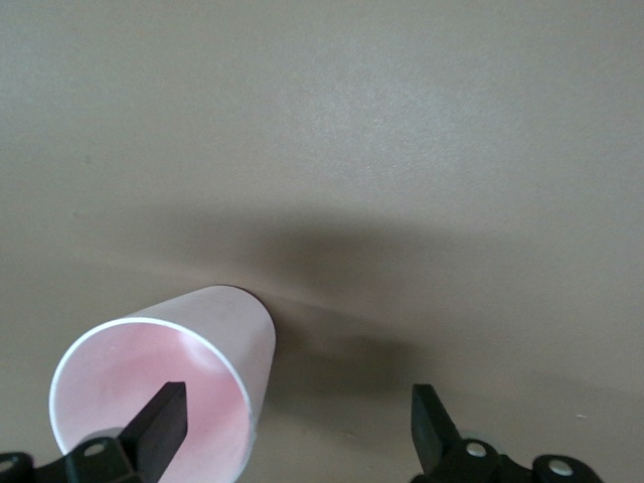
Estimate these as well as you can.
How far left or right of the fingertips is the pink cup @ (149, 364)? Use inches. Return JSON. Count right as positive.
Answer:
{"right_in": -3.1}
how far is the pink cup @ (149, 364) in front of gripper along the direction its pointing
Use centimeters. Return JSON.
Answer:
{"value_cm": 3.0}
